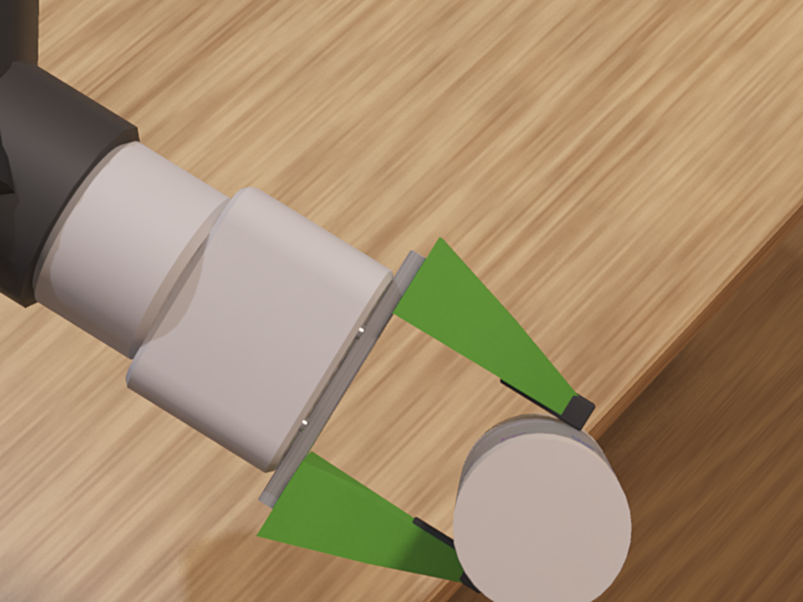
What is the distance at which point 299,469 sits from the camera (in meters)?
0.55

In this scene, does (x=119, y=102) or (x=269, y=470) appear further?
(x=119, y=102)

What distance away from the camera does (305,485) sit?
55.2 cm

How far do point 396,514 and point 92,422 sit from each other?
0.33 meters

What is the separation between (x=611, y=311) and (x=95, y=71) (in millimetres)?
313

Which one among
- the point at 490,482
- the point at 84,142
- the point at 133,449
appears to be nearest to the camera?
the point at 490,482

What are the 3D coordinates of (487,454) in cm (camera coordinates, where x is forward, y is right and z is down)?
(51.2, 2.5, 4.5)

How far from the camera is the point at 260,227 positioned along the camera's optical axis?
0.54 metres

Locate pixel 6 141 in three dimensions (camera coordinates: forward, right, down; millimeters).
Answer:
(535, -121, -49)

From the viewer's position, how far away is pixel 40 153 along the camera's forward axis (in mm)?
536

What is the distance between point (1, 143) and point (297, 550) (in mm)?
334

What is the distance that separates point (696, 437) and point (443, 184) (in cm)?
69.0

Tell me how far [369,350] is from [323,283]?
0.100 ft

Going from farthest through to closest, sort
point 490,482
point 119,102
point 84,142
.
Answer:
1. point 119,102
2. point 84,142
3. point 490,482

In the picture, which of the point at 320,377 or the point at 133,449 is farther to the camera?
the point at 133,449

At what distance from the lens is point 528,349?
55.3 cm

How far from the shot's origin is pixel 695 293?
0.88 m

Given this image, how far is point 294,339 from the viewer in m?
0.54

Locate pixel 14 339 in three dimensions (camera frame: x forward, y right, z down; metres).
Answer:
(0.875, -0.193, 0.019)

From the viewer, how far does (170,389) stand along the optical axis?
54.6 cm

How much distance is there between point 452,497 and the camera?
82.9cm

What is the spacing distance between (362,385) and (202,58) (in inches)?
8.72

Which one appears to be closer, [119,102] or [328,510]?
[328,510]
